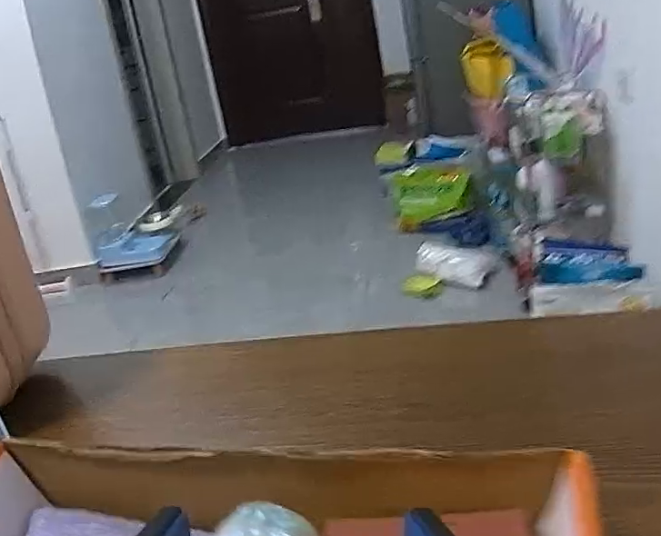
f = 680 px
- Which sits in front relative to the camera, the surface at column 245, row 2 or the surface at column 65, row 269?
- The surface at column 65, row 269
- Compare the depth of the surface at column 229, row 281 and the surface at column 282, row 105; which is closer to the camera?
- The surface at column 229, row 281
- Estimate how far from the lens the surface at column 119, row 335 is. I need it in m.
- Approx. 2.38 meters
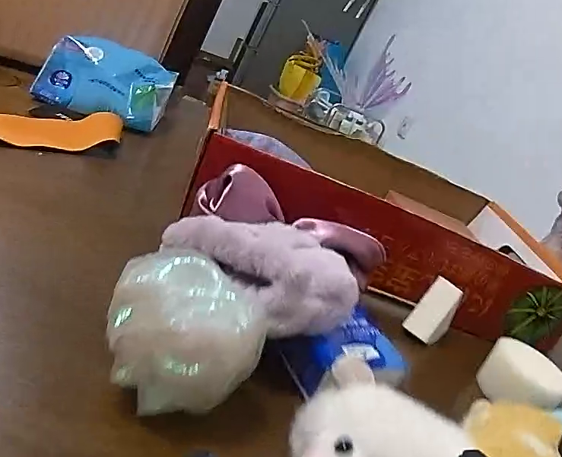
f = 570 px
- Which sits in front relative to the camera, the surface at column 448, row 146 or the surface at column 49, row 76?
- The surface at column 49, row 76
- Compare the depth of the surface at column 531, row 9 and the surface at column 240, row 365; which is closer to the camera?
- The surface at column 240, row 365
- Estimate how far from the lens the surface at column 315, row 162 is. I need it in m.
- Approx. 0.59 meters
